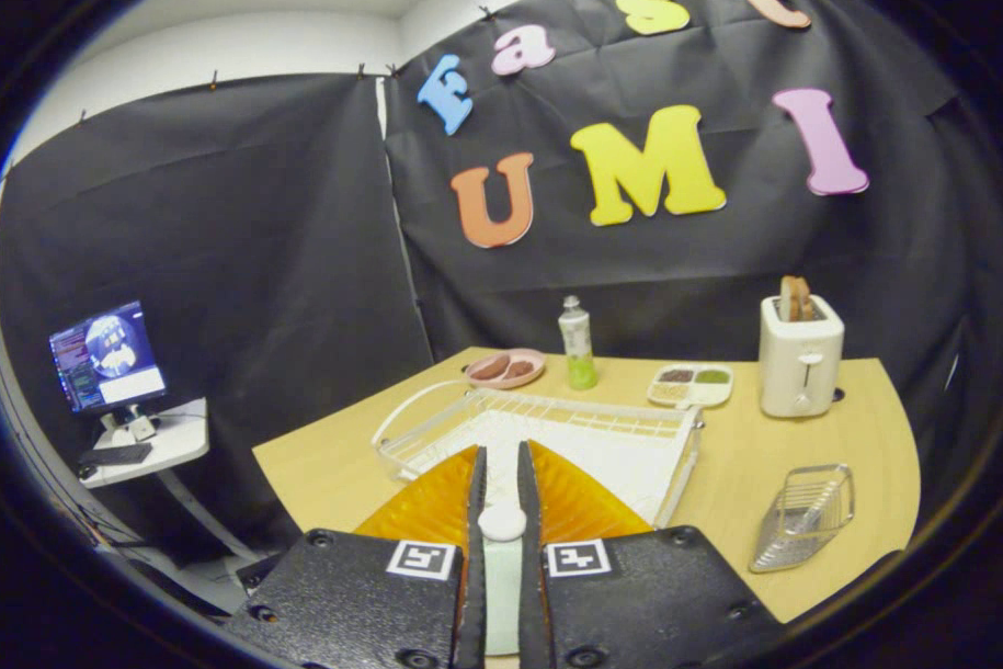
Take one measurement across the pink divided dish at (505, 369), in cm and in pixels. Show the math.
Physical size: about 19.6 cm
Edge pixels: (466, 374), (544, 365)
Apparent size = sqrt((544 - 466)^2 + (374 - 365)^2) = 79 px
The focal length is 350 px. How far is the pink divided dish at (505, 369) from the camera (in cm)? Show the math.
Depth = focal length * physical size / apparent size = 350 * 19.6 / 79 = 86.8 cm
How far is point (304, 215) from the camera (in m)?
0.92
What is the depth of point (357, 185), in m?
1.07
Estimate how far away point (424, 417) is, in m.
0.69
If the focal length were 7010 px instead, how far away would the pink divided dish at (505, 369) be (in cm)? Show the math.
Depth = focal length * physical size / apparent size = 7010 * 19.6 / 79 = 1739.2 cm
